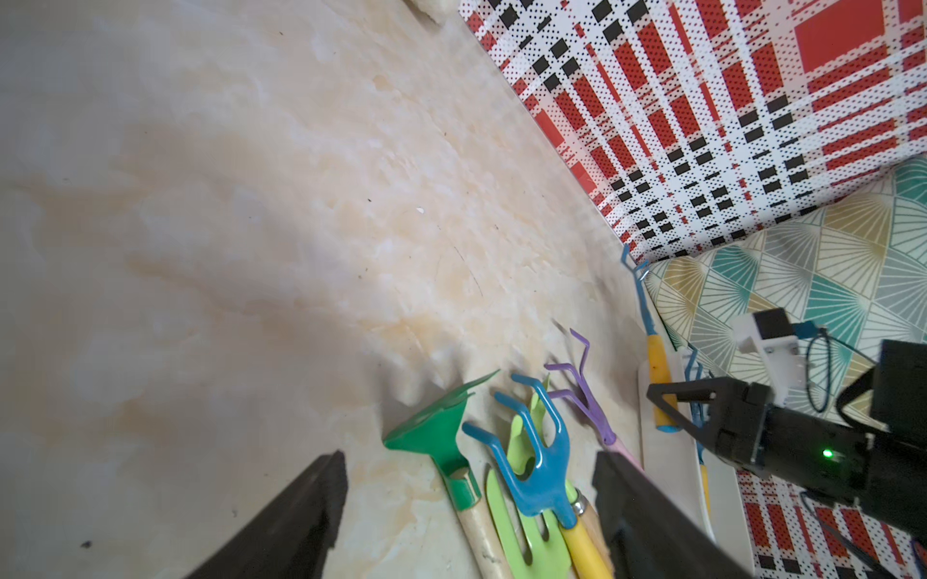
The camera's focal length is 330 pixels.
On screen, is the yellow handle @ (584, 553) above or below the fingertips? below
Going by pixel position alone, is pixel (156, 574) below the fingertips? yes
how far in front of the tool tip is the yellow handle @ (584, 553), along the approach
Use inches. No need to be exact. about 3 inches
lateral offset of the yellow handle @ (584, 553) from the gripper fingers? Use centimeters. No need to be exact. right: 9 centimeters
